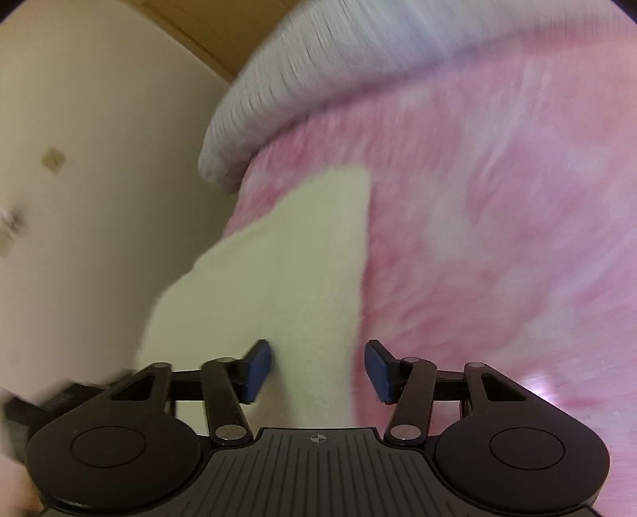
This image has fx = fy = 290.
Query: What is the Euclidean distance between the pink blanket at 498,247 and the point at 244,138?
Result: 16.5in
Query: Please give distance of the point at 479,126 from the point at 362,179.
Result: 5.1in
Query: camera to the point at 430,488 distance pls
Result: 1.6in
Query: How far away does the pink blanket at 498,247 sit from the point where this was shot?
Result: 6.8in
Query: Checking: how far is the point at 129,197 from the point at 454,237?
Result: 51.7in
